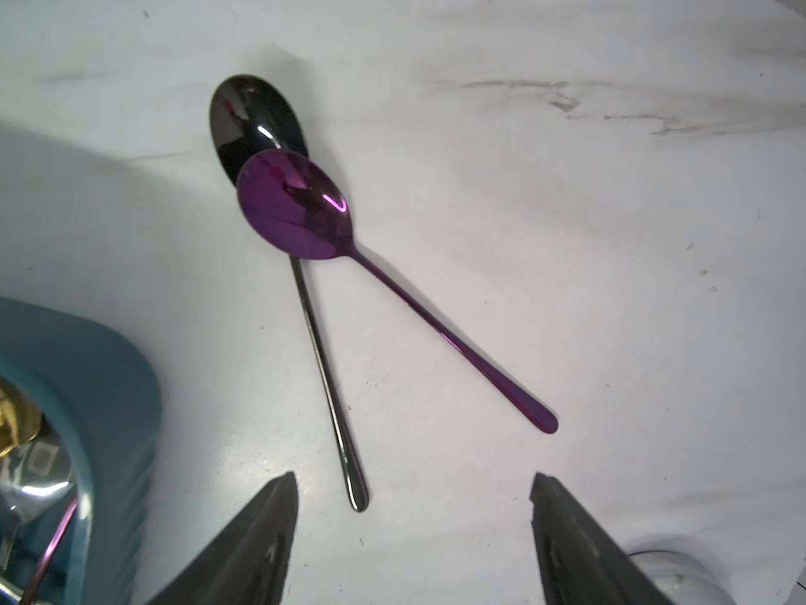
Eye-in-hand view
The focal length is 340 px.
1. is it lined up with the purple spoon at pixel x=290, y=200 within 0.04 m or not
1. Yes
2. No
2. No
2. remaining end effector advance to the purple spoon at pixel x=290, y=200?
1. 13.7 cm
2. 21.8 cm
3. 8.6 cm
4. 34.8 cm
3. 8.6 cm
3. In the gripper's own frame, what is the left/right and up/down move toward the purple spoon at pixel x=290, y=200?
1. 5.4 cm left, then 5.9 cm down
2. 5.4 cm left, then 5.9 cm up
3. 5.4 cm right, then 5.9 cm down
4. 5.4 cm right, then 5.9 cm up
2. 5.4 cm left, then 5.9 cm up
